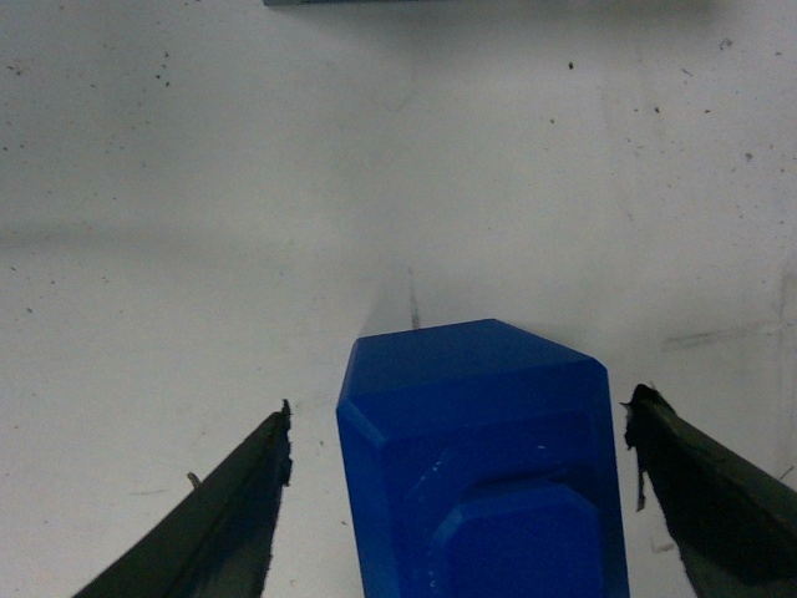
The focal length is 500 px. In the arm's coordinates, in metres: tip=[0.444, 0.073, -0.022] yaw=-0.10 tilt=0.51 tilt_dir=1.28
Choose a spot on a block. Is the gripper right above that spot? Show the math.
Block: at (480, 462)
Where the gripper would land: (438, 416)
Error right in the image ≈ 0.001 m
Error up in the image ≈ 0.001 m
Image right, in the arm's axes = (cos(yaw), sin(yaw)) = (cos(-0.10), sin(-0.10)) = (0.995, -0.100)
Image up, in the arm's axes = (-sin(yaw), cos(yaw)) = (0.100, 0.995)
Move = error right · image right + error up · image up = 0.001 · (0.995, -0.100) + 0.001 · (0.100, 0.995) = (0.001, 0.001) m
New position = tip + move = (0.444, 0.073) + (0.001, 0.001) = (0.445, 0.074) m
Length of the move = √(0.001² + 0.001²) = 0.001 m
Lined up (within 0.02 m)? 0.001 < 0.02, so yes
